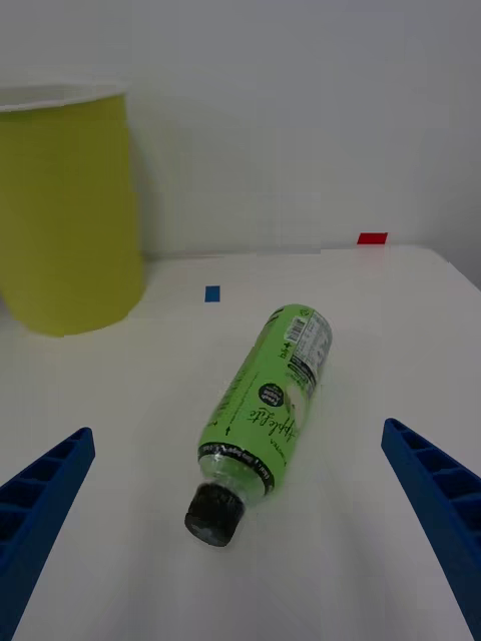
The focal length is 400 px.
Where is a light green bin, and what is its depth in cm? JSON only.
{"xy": [65, 211], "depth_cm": 35.1}
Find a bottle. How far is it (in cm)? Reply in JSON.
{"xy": [265, 401], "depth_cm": 26.8}
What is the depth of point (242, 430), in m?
0.249
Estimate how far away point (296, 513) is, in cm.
26.6
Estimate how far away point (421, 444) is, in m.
0.120
